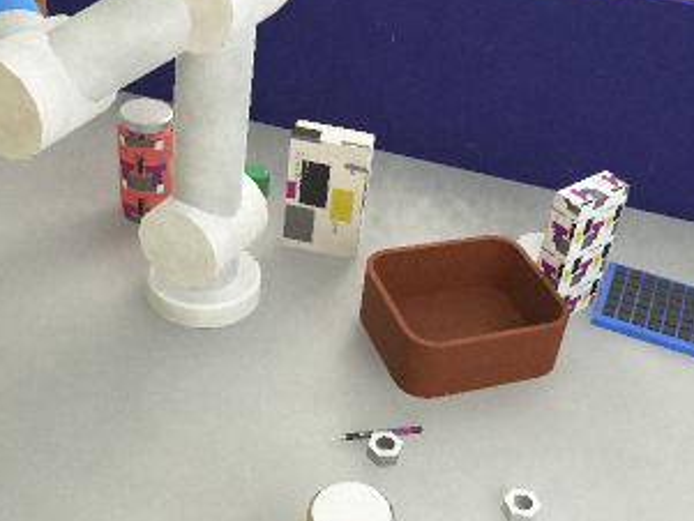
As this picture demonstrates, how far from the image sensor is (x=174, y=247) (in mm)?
1128

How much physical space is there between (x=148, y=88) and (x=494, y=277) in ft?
2.35

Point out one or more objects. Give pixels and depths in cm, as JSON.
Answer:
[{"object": "box", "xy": [326, 187], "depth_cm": 125.5}, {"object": "jar", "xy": [144, 155], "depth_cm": 125.6}, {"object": "bin", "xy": [459, 307], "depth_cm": 125.0}]

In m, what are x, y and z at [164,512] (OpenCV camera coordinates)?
(-0.172, 0.239, 0.964)

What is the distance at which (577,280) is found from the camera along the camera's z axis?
4.009 feet

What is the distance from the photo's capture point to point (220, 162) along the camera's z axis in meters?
1.07

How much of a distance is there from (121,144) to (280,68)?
0.41 meters

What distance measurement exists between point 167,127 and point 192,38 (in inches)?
11.73

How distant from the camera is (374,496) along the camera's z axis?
2.830 ft

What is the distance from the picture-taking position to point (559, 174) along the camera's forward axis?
1577 mm

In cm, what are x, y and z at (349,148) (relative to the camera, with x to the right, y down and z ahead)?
(0.3, -13.2, 121.7)

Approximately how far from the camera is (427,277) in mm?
1249

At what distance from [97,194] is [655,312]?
0.74 m

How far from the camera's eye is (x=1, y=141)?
0.96 metres

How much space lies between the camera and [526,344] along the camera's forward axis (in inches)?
44.20
